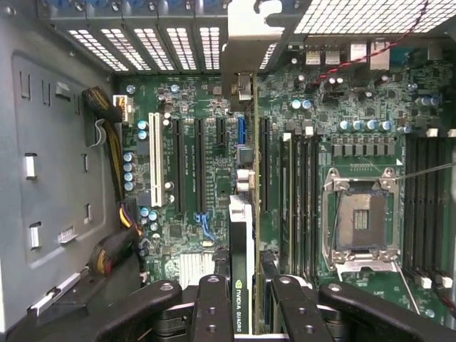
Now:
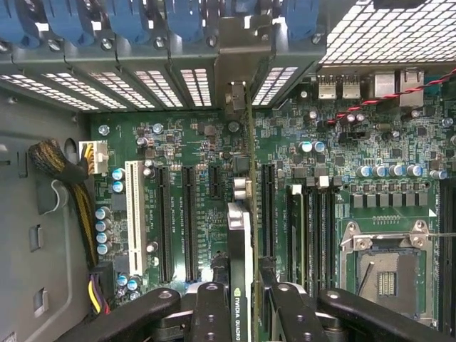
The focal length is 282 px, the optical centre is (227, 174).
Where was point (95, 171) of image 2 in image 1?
[126, 119]
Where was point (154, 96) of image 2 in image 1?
[176, 57]
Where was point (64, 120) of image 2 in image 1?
[101, 78]
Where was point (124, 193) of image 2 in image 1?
[147, 140]
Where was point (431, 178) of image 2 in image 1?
[398, 133]
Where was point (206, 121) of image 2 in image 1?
[214, 83]
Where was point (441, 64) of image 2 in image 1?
[403, 35]
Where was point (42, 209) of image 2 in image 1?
[88, 142]
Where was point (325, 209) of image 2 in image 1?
[310, 157]
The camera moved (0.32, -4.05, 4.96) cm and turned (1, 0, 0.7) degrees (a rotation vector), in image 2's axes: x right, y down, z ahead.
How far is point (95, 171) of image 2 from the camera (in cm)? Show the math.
In image 1: (126, 119)
Lens distortion: small
With the camera's turn undone = (126, 119) rotated by (-1, 0, -0.7) degrees = (126, 125)
Disparity in y = 125 - 171 = -46 px
Pixels from centre = 125 - 174 = -49 px
Depth = (focal length * move down - pixels from centre * move ahead) / disparity = (282 * (-4.05) - (-49) * 4.96) / (-46) = (-1142.1 - (-243.04)) / (-46) = -899.06 / (-46) = 19.5 cm
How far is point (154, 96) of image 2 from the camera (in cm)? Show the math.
In image 1: (176, 57)
Lens distortion: small
With the camera's turn undone = (176, 57) rotated by (-1, 0, -0.7) degrees = (175, 63)
Disparity in y = 63 - 96 = -33 px
Pixels from centre = 63 - 174 = -111 px
Depth = (focal length * move down - pixels from centre * move ahead) / disparity = (282 * (-4.05) - (-111) * 4.96) / (-33) = (-1142.1 - (-550.56)) / (-33) = -591.54 / (-33) = 17.9 cm
